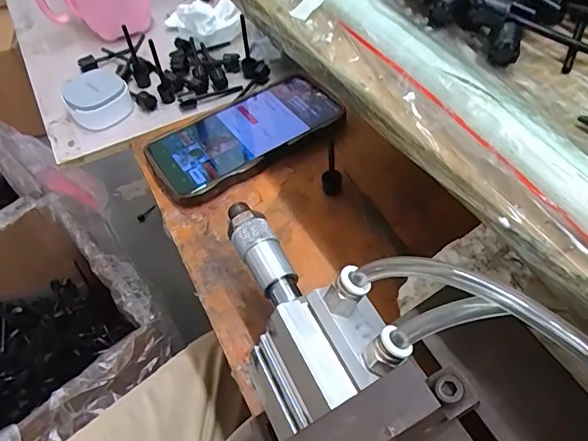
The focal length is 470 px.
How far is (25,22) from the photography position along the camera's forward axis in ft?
1.788

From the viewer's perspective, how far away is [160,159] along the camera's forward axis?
0.389 m

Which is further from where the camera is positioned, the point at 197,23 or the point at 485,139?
the point at 197,23

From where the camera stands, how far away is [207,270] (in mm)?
335

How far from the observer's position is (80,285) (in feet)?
2.829

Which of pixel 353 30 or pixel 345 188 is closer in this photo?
pixel 353 30

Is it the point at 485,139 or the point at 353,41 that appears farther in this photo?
the point at 353,41

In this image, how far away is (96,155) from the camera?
0.424m

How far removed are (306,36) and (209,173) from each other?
0.146 metres

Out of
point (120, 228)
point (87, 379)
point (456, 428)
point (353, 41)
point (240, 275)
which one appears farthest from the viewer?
point (120, 228)

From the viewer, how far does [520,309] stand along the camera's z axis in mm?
177

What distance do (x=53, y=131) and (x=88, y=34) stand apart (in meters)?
0.148

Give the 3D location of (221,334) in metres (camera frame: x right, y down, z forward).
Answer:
(-0.048, 0.075, 0.309)

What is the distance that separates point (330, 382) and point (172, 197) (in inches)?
8.84

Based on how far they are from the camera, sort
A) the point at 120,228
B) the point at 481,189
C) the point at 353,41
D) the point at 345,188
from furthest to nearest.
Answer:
1. the point at 120,228
2. the point at 345,188
3. the point at 353,41
4. the point at 481,189

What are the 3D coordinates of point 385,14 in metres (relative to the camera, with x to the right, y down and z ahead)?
(0.048, -0.107, 0.245)

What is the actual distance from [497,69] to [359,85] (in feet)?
0.221

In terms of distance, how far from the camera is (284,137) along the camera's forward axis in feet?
1.297

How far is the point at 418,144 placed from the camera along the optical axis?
209mm

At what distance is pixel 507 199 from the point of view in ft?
0.600

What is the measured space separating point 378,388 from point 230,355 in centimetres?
14.4

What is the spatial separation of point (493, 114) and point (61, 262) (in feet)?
2.634

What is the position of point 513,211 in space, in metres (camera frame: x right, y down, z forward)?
(0.084, -0.003, 0.181)
